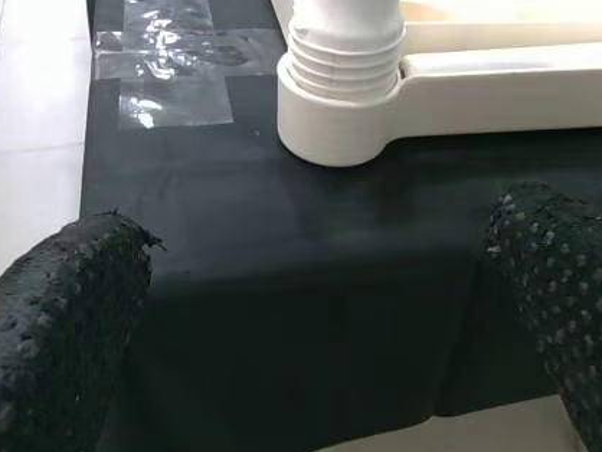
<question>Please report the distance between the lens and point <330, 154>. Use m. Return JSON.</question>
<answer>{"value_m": 0.288}</answer>
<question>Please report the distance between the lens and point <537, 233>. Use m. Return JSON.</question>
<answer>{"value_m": 0.090}</answer>
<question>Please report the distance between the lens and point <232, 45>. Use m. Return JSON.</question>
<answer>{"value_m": 0.376}</answer>
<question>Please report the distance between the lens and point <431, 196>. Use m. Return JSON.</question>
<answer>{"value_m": 0.298}</answer>
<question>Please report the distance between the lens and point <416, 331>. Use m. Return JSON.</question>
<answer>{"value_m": 0.307}</answer>
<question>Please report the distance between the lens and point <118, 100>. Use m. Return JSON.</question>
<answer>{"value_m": 0.325}</answer>
